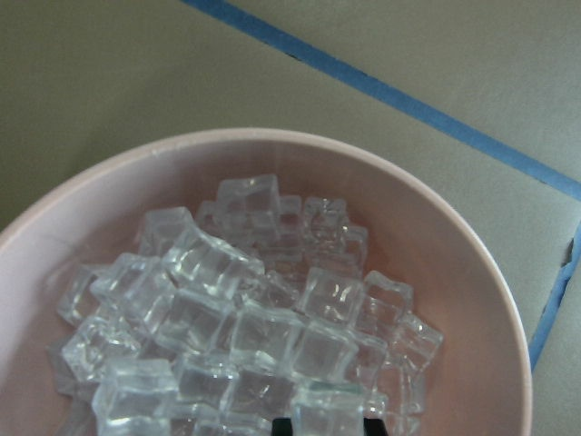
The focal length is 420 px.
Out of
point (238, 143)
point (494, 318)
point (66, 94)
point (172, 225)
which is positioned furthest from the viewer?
point (66, 94)

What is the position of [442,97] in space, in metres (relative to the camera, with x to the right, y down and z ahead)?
(0.088, -0.069, 0.245)

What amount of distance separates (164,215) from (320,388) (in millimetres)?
96

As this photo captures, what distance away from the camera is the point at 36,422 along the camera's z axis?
0.17 meters

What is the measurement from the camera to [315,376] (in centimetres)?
17.6

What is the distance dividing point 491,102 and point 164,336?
0.22 meters

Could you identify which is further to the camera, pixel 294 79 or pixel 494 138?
pixel 494 138

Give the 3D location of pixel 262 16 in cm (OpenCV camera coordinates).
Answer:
(-1.5, -10.6, 22.3)

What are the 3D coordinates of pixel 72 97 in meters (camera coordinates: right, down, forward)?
(-0.109, -0.059, 0.209)

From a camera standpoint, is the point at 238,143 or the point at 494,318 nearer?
the point at 238,143

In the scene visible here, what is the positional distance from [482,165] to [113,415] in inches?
9.02

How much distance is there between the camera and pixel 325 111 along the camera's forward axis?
0.23 meters

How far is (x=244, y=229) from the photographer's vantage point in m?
0.18

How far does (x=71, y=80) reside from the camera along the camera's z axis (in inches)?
8.19

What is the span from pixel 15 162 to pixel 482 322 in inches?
8.87

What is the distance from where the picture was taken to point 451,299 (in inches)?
6.99

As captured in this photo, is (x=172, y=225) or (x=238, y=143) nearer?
(x=238, y=143)

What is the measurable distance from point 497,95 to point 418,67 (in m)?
0.05

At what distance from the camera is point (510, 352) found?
15.6cm

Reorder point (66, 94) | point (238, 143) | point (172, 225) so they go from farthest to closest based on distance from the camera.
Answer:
point (66, 94) → point (172, 225) → point (238, 143)

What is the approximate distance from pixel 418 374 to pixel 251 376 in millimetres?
78

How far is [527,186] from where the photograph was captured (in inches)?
10.18

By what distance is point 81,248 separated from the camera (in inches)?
6.52
